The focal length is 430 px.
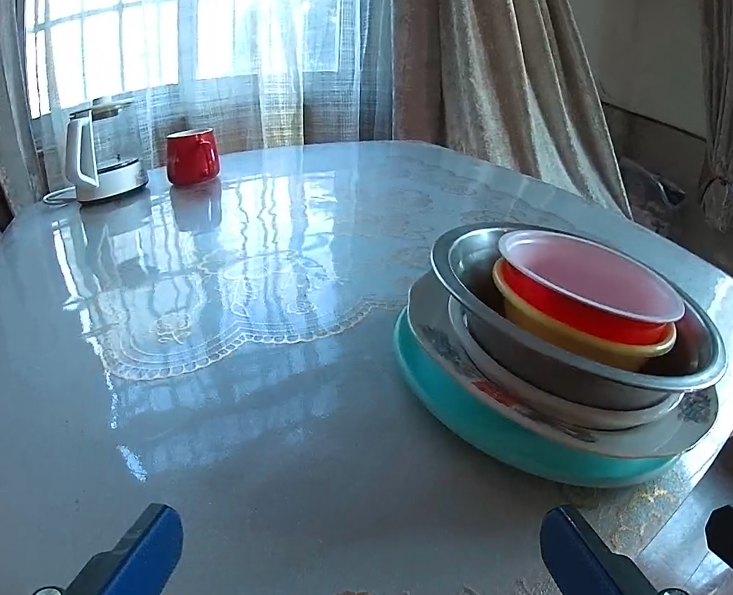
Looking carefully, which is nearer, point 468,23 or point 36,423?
point 36,423

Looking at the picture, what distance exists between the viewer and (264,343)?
10.76 inches

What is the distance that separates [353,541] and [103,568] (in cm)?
11.2

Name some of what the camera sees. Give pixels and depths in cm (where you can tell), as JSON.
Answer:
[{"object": "table", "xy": [252, 493], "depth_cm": 17.2}, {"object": "red mug", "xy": [192, 157], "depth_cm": 62.8}, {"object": "glass kettle", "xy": [101, 160]}]

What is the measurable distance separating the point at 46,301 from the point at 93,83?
1205 mm

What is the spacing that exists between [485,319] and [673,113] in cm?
245.1

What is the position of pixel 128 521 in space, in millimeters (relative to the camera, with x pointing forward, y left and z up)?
(151, 107, -95)

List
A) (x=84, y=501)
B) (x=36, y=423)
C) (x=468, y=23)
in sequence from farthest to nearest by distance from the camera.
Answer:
(x=468, y=23)
(x=36, y=423)
(x=84, y=501)

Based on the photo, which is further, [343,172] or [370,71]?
[370,71]

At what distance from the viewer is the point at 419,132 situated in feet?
4.08

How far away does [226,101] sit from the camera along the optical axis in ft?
3.52

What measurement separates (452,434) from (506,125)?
118.9 cm

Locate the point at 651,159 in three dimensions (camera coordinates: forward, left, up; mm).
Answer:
(1943, -1567, 852)

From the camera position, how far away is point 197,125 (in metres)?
1.07

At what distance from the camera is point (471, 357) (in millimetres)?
208

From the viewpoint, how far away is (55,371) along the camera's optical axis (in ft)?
0.79

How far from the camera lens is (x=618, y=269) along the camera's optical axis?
23.2 cm

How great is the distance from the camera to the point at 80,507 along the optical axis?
6.01 inches
